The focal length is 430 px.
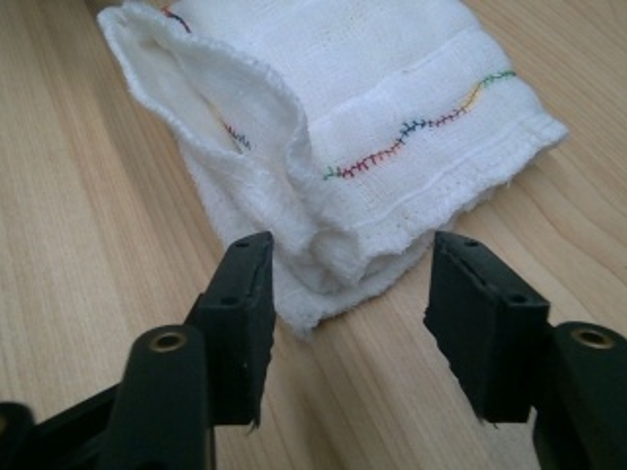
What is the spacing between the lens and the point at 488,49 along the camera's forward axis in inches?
6.33

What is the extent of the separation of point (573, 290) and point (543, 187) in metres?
0.043

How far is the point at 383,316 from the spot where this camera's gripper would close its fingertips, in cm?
3.3

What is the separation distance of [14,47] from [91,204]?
0.312 ft

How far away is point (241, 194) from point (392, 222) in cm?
4.9

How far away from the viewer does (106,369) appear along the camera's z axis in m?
0.123

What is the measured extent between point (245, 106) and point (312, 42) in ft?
0.178

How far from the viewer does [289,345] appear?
5.08 inches

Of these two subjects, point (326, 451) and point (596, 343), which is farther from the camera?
point (326, 451)

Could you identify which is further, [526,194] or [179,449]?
[526,194]

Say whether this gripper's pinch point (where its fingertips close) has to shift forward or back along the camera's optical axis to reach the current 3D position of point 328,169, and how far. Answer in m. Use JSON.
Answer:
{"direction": "forward", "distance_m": 0.028}

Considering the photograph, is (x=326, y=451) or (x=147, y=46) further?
(x=147, y=46)

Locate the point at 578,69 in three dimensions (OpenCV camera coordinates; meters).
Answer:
(0.124, -0.078, 0.197)

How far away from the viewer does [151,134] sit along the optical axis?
0.165 metres

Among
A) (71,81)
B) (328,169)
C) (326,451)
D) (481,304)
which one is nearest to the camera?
(481,304)

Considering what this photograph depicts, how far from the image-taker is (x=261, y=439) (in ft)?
0.382

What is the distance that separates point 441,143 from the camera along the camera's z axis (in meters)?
0.147

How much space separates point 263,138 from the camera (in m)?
0.127

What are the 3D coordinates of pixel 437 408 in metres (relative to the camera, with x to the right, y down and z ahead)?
(0.036, 0.050, 0.123)

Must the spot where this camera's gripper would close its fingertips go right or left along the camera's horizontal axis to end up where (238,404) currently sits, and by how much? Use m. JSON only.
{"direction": "left", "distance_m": 0.023}

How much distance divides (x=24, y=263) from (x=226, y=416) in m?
0.103

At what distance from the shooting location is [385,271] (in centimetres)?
13.7

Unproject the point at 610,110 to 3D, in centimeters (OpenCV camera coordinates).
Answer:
(13.0, -5.5, 18.5)

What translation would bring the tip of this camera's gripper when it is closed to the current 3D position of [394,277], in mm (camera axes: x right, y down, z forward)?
(17, 7, 26)

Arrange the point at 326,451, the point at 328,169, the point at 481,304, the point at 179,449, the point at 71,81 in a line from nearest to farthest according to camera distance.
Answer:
the point at 179,449
the point at 481,304
the point at 326,451
the point at 328,169
the point at 71,81

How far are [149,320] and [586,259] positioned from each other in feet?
0.488

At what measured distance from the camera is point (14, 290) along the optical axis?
13.3cm
